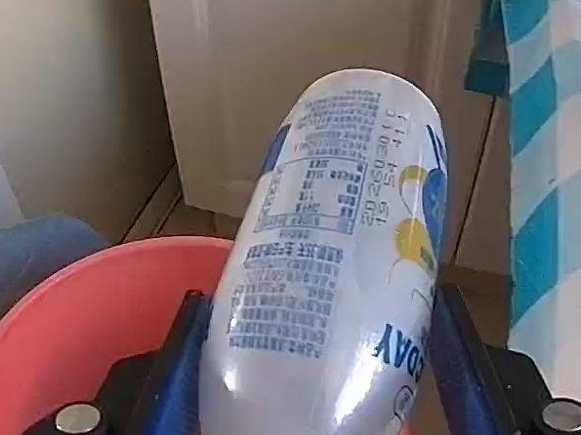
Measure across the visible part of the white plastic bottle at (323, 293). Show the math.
Real size ~ 3.8 cm
Endpoints: (223, 274), (429, 314)
Apparent size = sqrt((429 - 223)**2 + (314 - 274)**2) = 210 px
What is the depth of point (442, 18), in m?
0.58
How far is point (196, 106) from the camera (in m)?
0.75
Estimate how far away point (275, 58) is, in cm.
66.6
